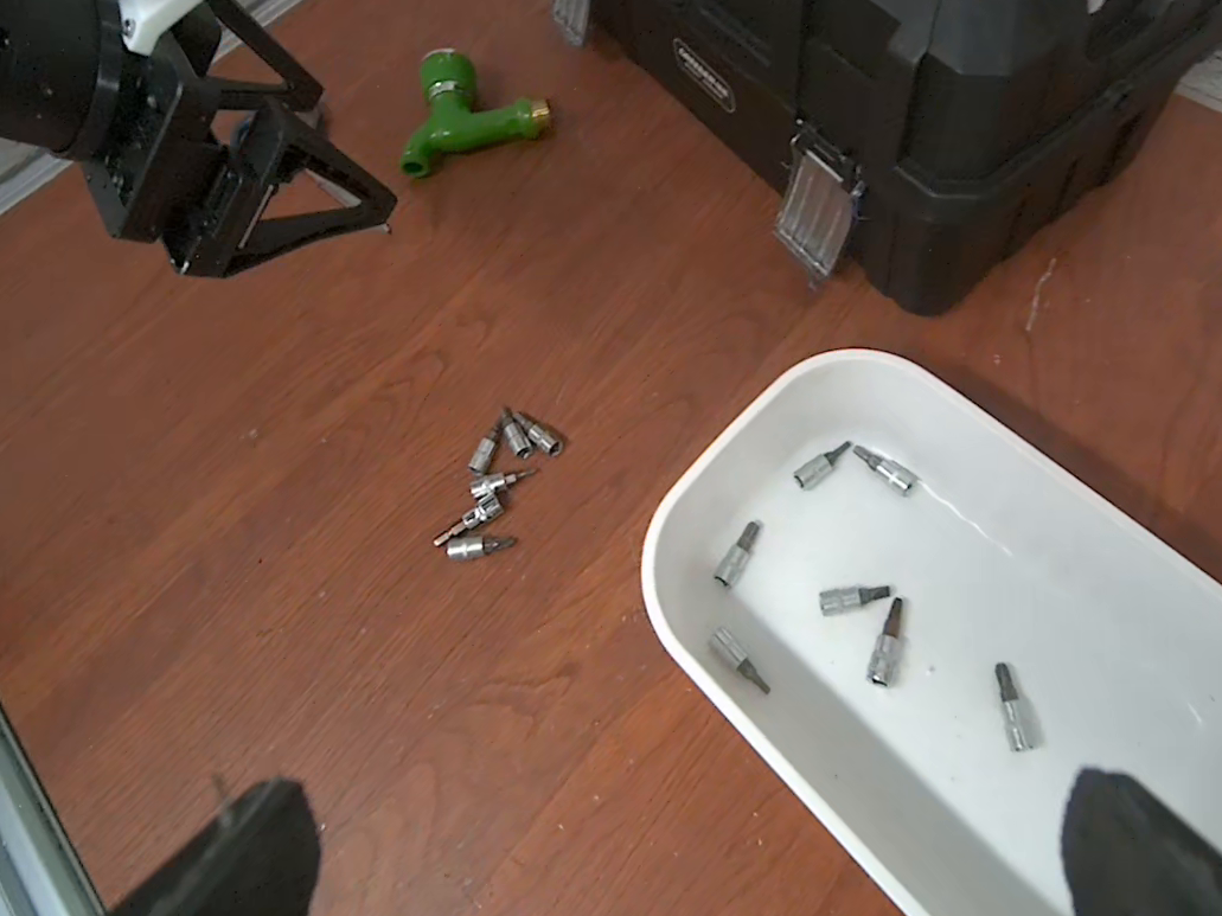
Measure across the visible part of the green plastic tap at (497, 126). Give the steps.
Real size ≈ 7.7 cm
Endpoints: (430, 113), (540, 135)
Size in the image = sqrt((540 - 430)^2 + (135 - 113)^2) = 112 px
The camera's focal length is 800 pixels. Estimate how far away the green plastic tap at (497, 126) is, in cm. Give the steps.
Depth = focal length * real size / size in the image = 800 * 7.7 / 112 = 55.0 cm
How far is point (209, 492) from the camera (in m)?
0.452
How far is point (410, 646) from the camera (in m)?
0.398
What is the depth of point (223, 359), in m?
0.495
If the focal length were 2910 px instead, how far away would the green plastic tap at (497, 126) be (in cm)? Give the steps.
Depth = focal length * real size / size in the image = 2910 * 7.7 / 112 = 200.1 cm
